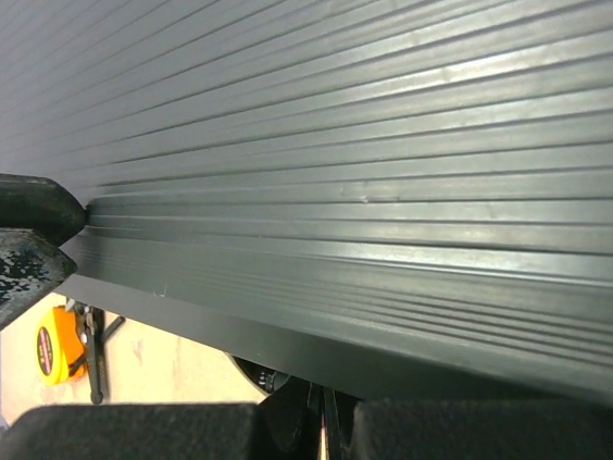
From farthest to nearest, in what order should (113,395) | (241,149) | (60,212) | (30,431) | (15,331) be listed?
(15,331) > (113,395) > (60,212) > (241,149) > (30,431)

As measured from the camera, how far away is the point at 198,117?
0.277 ft

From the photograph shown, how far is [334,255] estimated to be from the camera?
0.061 metres

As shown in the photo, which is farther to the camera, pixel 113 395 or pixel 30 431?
pixel 113 395

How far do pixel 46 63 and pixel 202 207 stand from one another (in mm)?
93

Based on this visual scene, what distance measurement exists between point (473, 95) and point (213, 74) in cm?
4.9

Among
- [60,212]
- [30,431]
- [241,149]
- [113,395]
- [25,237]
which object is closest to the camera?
[30,431]

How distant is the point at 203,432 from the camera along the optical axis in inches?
1.29

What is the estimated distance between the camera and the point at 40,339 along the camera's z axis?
0.395 metres

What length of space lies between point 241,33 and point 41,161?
0.320ft

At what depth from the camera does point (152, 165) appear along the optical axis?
0.096m

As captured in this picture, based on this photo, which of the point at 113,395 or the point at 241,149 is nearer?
the point at 241,149

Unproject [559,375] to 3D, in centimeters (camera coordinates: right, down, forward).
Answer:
(2.3, 1.3, 4.1)

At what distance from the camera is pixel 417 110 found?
5.2 cm

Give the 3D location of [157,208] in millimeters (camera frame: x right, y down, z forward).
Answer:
(-29, -4, 94)

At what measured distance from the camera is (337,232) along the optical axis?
0.198 feet

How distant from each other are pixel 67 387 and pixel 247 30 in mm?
425

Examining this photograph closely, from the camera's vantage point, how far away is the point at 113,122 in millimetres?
110

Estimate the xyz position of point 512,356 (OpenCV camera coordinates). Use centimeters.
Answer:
(2.0, 1.2, 4.4)

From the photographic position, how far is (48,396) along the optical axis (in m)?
0.451

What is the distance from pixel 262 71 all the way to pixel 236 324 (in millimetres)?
39

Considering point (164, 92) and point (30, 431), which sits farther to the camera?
point (164, 92)
